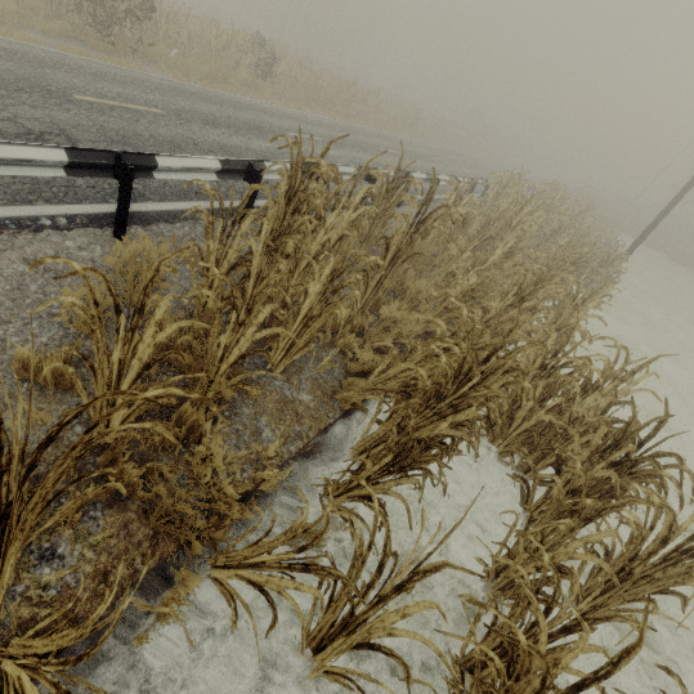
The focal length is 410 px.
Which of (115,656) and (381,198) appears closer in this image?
(115,656)

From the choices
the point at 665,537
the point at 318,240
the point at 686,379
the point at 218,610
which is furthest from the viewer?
the point at 686,379

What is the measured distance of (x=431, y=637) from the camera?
11.1 feet

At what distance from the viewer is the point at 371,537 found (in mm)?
2213

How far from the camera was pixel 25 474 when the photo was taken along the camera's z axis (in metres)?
1.48

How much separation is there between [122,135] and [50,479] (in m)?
6.83

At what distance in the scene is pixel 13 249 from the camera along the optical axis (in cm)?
387

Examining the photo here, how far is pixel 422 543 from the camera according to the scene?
13.1 ft

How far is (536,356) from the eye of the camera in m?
4.58

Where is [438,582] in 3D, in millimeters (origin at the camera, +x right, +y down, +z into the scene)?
(794, 2046, 3759)

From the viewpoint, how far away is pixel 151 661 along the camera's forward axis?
98.2 inches

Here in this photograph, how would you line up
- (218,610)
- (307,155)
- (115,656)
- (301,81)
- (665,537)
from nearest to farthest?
(115,656), (218,610), (665,537), (307,155), (301,81)

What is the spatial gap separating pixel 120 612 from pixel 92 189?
5139 millimetres

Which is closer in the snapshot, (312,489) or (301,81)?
(312,489)

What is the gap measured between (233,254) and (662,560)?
4288 mm

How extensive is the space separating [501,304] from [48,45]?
12.5 m

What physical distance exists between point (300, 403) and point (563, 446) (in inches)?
113

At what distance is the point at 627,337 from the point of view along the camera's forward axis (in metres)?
12.6

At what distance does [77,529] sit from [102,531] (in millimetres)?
131

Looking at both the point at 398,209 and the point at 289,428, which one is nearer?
the point at 289,428

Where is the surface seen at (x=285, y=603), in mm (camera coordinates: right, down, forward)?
(-452, 1843, 3101)
